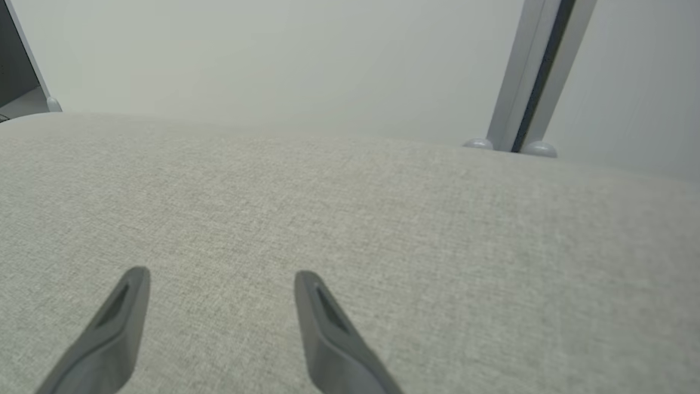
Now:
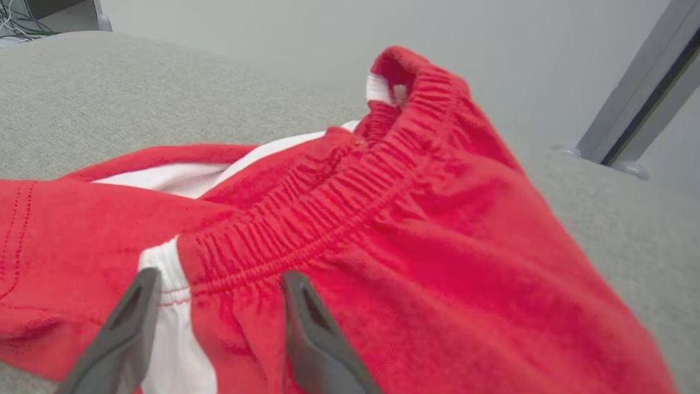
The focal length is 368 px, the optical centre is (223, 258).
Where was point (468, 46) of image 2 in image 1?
[369, 70]
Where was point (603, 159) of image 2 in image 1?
[512, 144]
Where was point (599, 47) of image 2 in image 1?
[479, 49]
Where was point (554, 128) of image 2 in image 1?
[462, 125]
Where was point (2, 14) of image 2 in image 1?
out of view
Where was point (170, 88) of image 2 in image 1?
[98, 153]
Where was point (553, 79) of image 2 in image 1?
[448, 84]
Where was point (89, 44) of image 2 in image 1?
[29, 126]
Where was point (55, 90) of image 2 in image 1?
out of view
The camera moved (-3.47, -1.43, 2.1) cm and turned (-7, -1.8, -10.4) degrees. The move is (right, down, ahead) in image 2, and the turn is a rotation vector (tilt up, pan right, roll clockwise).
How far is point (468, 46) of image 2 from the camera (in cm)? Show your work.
In image 1: (369, 70)
Lens distortion: too large to triangulate
Estimated depth: about 43.4 cm
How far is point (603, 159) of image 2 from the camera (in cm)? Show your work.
In image 1: (512, 144)
Lens distortion: too large to triangulate
Estimated depth: about 40.9 cm
